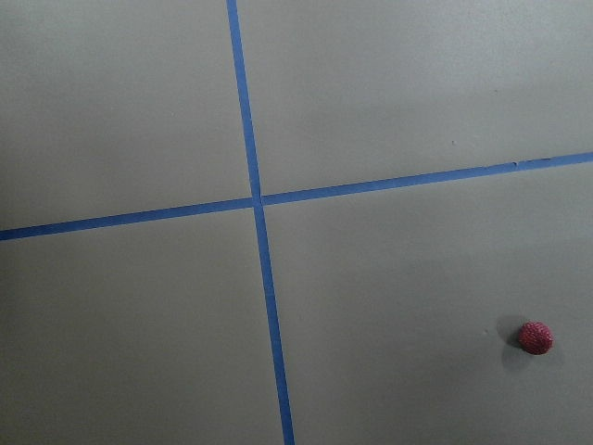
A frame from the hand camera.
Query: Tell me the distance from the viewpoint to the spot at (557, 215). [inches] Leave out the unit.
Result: 17.1
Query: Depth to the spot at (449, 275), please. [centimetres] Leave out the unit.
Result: 42.9
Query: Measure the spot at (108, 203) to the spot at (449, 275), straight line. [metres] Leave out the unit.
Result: 0.347
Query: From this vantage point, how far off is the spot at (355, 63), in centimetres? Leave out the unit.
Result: 44.3
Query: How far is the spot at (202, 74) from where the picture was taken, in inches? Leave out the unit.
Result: 17.3
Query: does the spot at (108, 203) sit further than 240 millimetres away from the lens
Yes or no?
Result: Yes.
